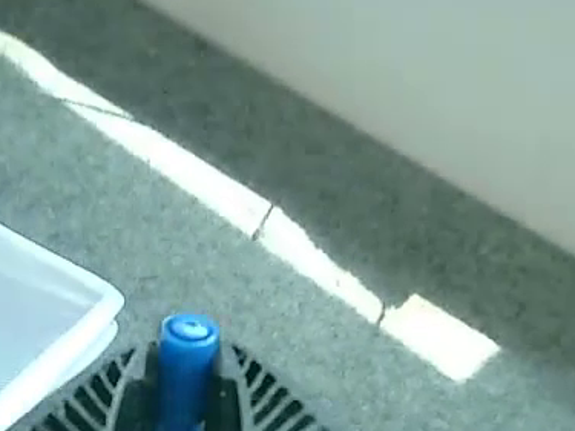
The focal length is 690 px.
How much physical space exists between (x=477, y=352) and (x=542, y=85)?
169 mm

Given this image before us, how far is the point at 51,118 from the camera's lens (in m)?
0.463

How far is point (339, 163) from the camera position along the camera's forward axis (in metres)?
0.506

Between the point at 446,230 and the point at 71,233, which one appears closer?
the point at 71,233

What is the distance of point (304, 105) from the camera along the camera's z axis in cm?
52.8

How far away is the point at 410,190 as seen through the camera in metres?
0.509

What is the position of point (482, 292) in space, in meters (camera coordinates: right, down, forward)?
(0.130, 0.052, 0.477)

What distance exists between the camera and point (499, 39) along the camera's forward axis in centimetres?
42.9

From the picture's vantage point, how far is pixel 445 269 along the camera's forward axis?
18.88 inches

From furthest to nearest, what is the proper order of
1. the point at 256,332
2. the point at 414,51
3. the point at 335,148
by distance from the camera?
the point at 335,148
the point at 414,51
the point at 256,332

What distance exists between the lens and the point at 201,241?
0.442 metres

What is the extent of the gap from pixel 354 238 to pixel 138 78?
0.195 metres

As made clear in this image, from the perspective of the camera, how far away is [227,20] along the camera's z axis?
0.521 meters

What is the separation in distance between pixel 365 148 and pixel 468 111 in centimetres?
7.9

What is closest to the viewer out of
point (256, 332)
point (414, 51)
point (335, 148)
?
point (256, 332)

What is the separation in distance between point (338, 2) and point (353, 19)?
0.015m

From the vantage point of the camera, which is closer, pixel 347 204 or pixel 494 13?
pixel 494 13

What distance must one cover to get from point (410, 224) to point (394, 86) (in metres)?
0.097

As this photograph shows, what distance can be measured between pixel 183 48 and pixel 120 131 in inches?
3.81

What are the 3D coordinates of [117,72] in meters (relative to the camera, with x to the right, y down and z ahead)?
(-0.124, -0.104, 0.499)

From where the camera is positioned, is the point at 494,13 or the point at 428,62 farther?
the point at 428,62

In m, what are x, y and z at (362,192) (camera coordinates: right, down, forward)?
(0.053, -0.016, 0.497)

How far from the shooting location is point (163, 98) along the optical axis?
1.631 ft
